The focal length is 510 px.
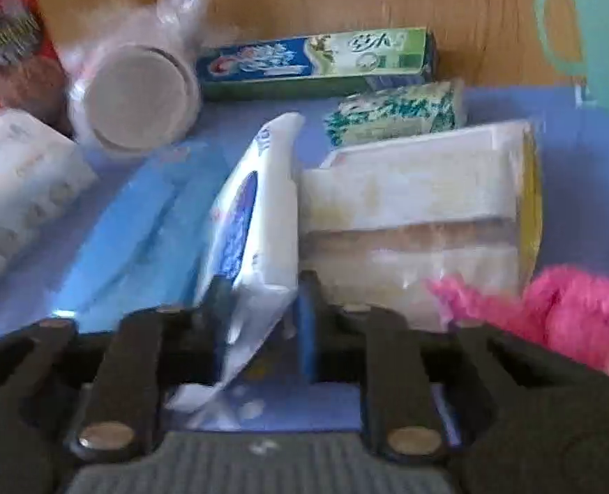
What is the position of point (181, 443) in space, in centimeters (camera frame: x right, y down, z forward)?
(-1.5, 2.5, 6.0)

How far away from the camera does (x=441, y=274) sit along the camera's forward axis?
0.546ft

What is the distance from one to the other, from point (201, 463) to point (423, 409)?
0.03 metres

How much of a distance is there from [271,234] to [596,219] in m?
0.15

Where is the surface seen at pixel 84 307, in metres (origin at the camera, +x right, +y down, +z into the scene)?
(-0.098, 0.030, 0.219)

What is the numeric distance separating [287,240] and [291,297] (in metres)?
0.02

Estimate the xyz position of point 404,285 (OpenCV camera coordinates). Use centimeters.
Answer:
(3.3, 1.3, 16.9)

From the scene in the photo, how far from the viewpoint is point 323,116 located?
0.35 metres

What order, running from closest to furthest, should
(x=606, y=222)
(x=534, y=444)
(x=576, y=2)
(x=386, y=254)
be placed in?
(x=534, y=444), (x=386, y=254), (x=606, y=222), (x=576, y=2)

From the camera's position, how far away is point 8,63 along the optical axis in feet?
1.27

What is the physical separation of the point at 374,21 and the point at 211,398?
319 millimetres

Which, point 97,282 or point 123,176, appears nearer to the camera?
point 97,282

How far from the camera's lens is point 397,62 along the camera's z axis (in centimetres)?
33.4

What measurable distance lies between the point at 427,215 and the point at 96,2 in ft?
1.53

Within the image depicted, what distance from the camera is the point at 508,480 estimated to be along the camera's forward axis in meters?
0.05

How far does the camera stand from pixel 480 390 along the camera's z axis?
0.07 meters

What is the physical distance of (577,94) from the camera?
27.8 centimetres

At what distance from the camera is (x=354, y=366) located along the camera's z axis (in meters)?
0.09

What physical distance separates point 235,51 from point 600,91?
0.28m

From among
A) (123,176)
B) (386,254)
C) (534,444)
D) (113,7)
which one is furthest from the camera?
(113,7)

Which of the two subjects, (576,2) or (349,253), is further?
(576,2)

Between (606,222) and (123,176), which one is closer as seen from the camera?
(606,222)

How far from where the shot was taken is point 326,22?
0.40 metres
